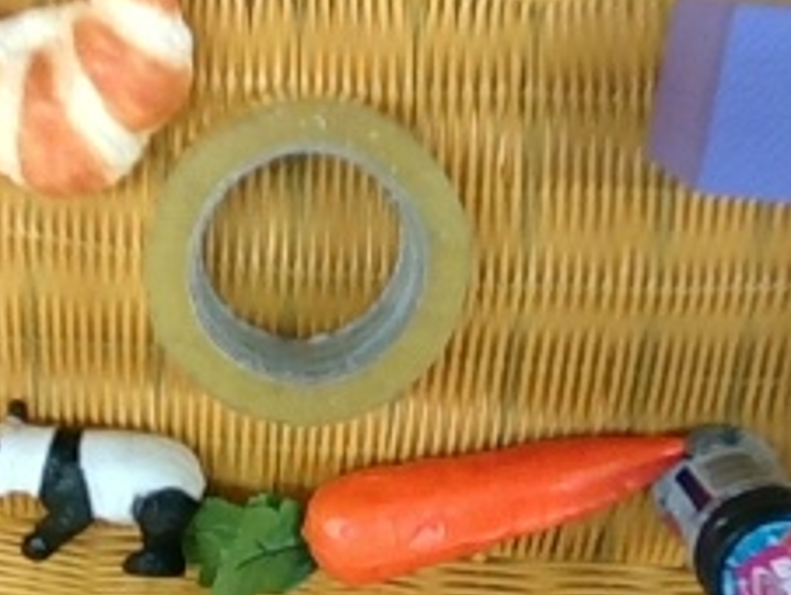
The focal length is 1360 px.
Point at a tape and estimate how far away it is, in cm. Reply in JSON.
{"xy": [327, 376], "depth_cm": 46.7}
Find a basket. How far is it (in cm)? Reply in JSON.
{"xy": [488, 8], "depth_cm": 48.3}
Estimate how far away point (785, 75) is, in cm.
42.0
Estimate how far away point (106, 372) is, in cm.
52.0
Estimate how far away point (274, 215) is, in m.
0.503
